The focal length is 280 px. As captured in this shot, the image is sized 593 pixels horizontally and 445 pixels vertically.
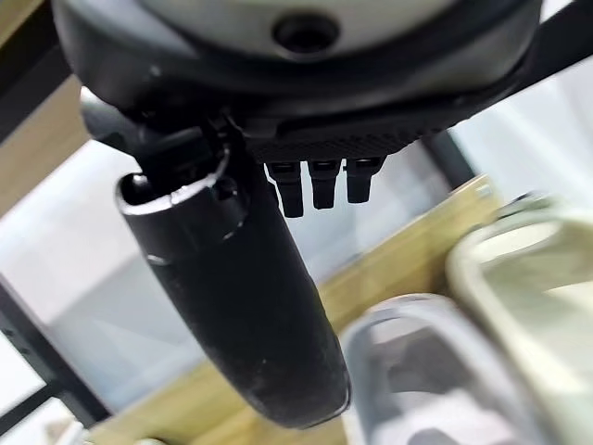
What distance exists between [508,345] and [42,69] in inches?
12.68

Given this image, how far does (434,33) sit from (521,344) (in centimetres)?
22.2

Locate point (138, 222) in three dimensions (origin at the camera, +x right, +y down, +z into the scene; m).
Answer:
(-0.031, -0.002, 0.056)

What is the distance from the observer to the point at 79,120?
19.1 centimetres

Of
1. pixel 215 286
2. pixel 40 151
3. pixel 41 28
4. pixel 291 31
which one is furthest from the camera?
pixel 40 151

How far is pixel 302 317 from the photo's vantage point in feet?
0.247

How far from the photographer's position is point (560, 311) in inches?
7.36

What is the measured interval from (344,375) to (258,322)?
46mm

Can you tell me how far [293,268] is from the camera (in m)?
0.073

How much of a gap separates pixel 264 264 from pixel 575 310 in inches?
8.83

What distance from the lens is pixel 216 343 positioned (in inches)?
2.76

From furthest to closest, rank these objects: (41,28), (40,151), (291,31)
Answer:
(40,151) > (41,28) > (291,31)

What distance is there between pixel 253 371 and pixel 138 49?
0.241ft

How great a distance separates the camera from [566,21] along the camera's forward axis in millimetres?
151

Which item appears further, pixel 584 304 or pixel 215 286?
pixel 584 304

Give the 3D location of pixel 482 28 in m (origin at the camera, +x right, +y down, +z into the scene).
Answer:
(0.025, -0.028, 0.038)

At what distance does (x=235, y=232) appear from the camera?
0.061 meters

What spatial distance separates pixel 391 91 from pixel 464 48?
11mm

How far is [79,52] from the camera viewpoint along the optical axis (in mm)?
45

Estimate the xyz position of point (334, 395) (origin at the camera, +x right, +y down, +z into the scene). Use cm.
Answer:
(1.2, 5.4, 9.2)

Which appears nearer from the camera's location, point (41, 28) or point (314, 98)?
point (314, 98)

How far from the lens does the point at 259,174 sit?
66 millimetres
